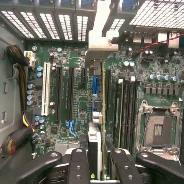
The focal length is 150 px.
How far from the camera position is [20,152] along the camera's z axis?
0.191 meters

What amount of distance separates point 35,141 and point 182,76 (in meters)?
0.278

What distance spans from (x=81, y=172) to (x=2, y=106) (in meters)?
0.157

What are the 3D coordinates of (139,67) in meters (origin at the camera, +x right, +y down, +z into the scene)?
(0.083, -0.042, 0.266)

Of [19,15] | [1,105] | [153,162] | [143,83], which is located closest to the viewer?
[153,162]

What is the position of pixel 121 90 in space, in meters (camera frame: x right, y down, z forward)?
(0.046, -0.003, 0.241)

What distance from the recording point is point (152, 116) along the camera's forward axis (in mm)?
265

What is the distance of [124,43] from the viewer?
0.860 feet

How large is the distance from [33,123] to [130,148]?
17.1cm

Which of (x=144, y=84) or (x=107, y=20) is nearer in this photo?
(x=107, y=20)

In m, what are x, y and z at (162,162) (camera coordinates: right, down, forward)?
(0.044, 0.044, 0.093)

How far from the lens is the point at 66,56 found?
0.255 m

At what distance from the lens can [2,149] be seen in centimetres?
18.5

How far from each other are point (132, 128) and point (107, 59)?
12.6 centimetres

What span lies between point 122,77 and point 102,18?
114 millimetres

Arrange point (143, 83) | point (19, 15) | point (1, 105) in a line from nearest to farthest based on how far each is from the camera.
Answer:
1. point (19, 15)
2. point (1, 105)
3. point (143, 83)

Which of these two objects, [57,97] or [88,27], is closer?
[88,27]

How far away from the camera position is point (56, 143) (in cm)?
25.1

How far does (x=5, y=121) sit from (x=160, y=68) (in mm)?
261

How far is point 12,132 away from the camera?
0.190m

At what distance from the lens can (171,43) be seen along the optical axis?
0.240 meters

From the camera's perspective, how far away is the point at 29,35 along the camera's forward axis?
22.7cm
